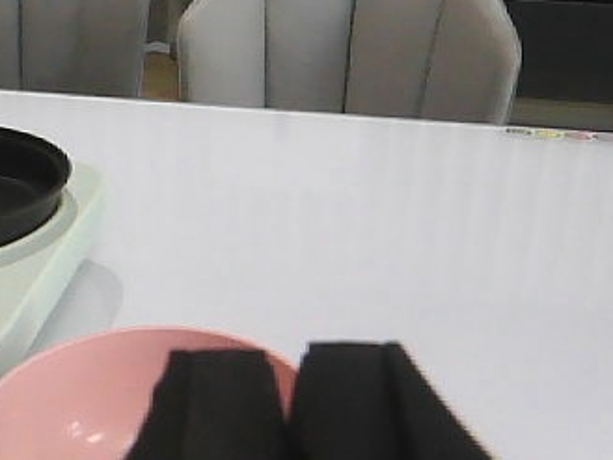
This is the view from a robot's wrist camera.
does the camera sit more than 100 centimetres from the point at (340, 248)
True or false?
False
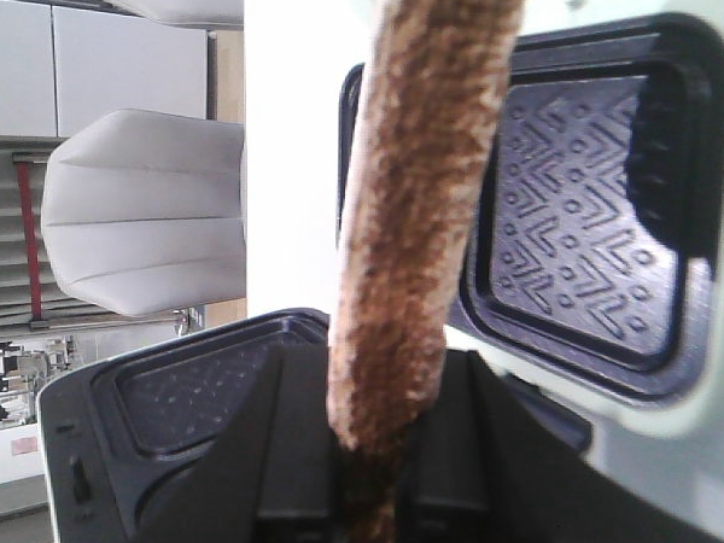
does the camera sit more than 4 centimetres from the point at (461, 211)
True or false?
True
